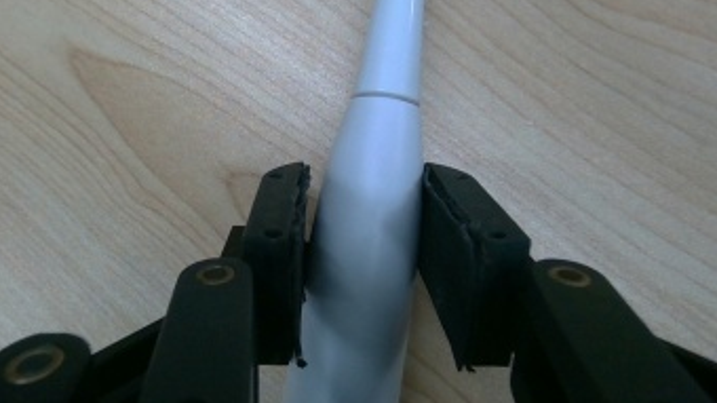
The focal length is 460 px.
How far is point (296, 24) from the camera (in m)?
0.12
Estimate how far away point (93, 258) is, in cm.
11.9
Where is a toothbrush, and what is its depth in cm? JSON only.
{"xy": [374, 193], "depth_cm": 8.6}
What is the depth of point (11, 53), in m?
0.13
